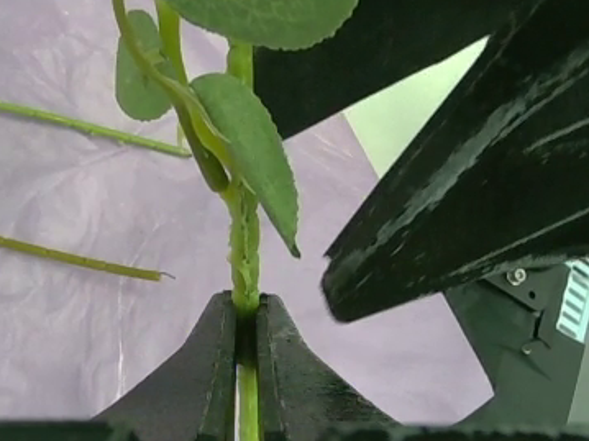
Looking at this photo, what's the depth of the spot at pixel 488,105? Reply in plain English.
About 0.089 metres.

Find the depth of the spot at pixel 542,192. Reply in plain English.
Its depth is about 0.103 metres.

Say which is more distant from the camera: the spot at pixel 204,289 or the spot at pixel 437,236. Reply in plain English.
The spot at pixel 204,289, I'd say.

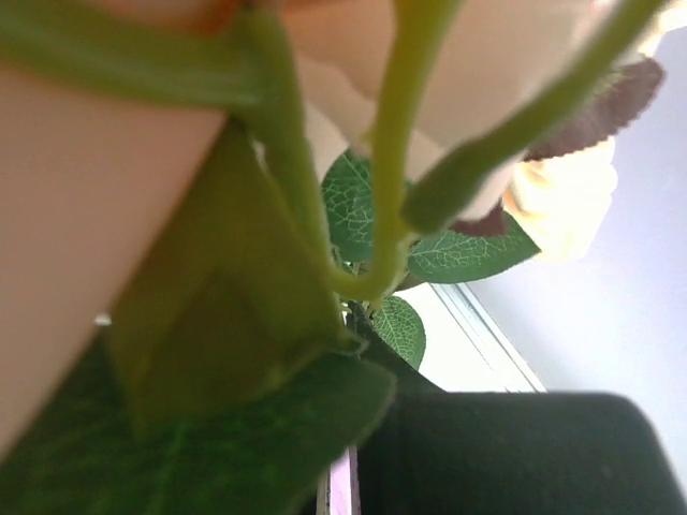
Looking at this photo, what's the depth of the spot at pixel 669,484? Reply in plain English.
About 0.029 metres.

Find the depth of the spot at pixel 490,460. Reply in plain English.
Its depth is about 0.030 metres.

